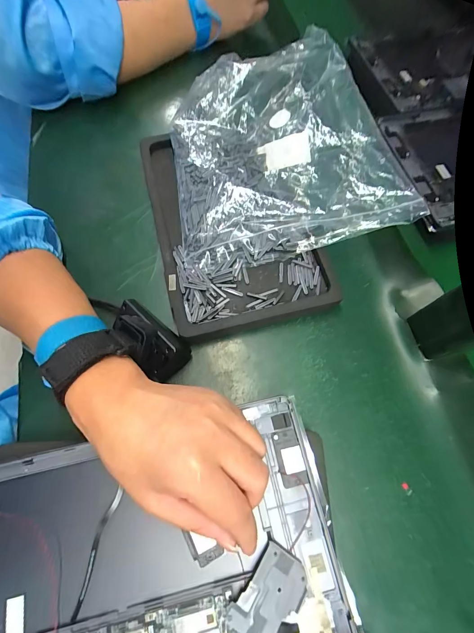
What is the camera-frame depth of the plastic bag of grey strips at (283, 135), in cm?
33.1
